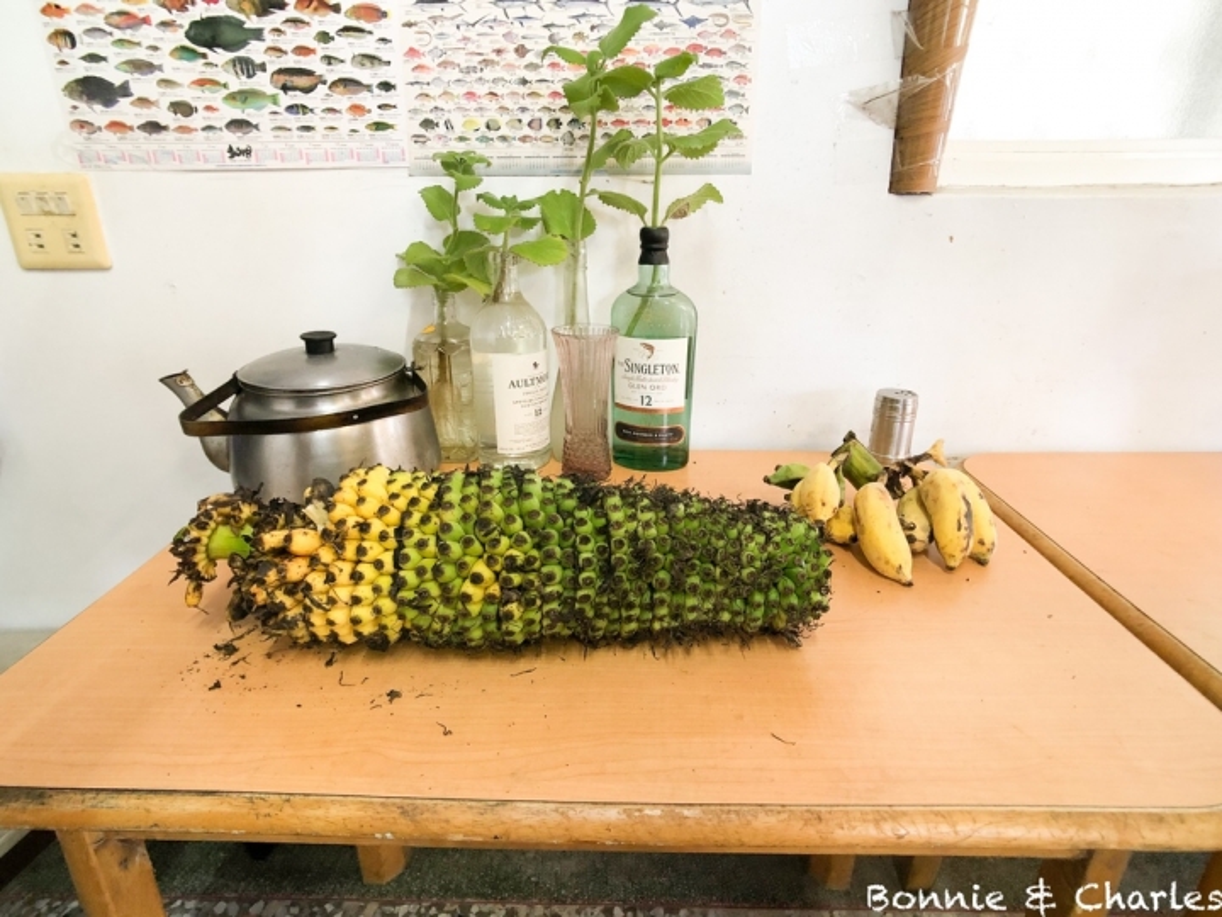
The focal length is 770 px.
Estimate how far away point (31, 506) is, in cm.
111.6
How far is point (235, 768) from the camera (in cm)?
54.6
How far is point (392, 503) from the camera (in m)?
0.628
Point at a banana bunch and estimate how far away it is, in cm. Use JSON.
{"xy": [893, 506], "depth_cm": 78.4}
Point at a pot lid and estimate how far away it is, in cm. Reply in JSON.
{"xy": [319, 367], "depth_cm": 78.8}
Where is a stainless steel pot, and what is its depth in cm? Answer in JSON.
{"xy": [311, 416], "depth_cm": 75.6}
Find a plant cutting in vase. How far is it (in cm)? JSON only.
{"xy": [652, 292], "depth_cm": 92.9}
